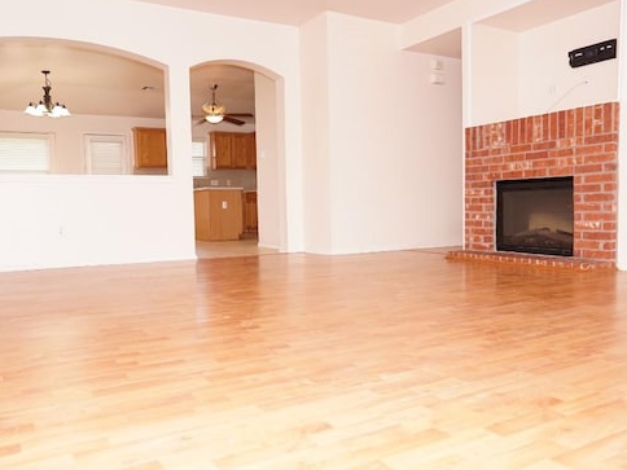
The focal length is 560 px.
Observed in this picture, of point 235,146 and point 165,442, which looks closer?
point 165,442

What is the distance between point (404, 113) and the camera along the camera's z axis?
6438mm

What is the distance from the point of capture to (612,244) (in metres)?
4.45

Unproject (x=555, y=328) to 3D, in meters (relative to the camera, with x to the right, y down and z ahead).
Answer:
(1.00, 0.39, 2.34)

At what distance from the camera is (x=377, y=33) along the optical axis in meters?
6.20

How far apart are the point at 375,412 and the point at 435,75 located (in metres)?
5.79

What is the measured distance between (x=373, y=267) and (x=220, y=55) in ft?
9.26

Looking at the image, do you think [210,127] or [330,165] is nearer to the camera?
[330,165]

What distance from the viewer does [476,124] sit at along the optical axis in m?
5.73

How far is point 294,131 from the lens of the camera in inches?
250

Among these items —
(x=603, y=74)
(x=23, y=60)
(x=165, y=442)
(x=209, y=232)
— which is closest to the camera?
(x=165, y=442)

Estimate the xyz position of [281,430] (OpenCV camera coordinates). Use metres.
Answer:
(-0.07, 0.46, 1.31)

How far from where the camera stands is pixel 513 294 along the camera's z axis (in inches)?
127

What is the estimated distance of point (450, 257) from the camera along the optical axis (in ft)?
17.6

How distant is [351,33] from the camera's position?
19.7ft

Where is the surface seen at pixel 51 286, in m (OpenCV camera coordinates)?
(-1.81, 0.36, 3.80)

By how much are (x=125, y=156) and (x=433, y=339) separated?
9585 millimetres

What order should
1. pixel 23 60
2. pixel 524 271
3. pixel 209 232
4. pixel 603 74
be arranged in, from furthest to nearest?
pixel 209 232, pixel 23 60, pixel 603 74, pixel 524 271

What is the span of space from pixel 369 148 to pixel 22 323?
14.3ft

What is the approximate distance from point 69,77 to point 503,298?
6908 millimetres

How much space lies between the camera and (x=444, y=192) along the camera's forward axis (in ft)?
22.3

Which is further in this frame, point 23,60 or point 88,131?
point 88,131

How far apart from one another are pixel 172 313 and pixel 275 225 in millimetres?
4352
